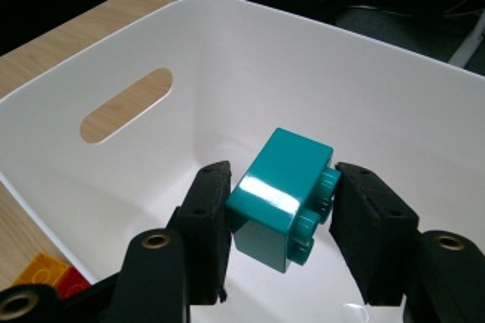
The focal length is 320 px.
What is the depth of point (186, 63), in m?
0.259
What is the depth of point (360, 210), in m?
0.083
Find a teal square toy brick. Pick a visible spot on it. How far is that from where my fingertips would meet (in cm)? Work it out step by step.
Where the fingertips would meet: pixel (282, 197), depth ≈ 11.2 cm
Teal square toy brick: pixel (280, 198), depth ≈ 9.1 cm
Ahead = object depth - fingertip depth = 9.1 - 11.2 = -2.1 cm
Right of the fingertips ≈ -0.2 cm
Down from the fingertips ≈ -0.1 cm
Distance = √(ahead² + right² + down²) = √((-2.1)² + (-0.2)² + (-0.1)²) = 2.1 cm
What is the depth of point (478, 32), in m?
1.454
